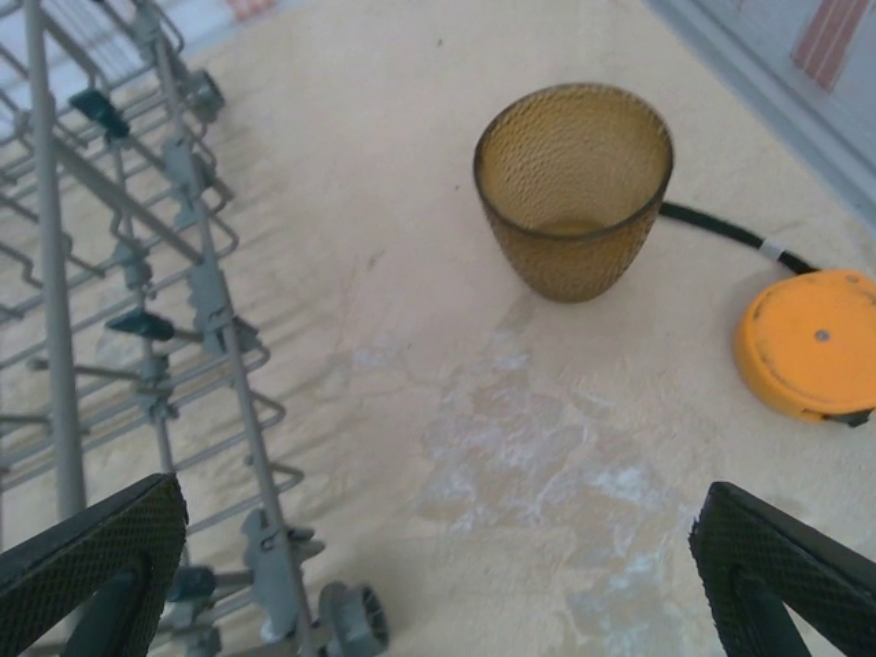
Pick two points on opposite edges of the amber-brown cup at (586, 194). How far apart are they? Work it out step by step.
Real size ≈ 7.3 cm
Edge pixels: (480, 141), (651, 226)
Size in the image = sqrt((651 - 480)^2 + (226 - 141)^2) = 191 px
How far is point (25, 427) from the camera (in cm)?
30.8
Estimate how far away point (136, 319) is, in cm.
16.8
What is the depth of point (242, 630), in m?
0.235
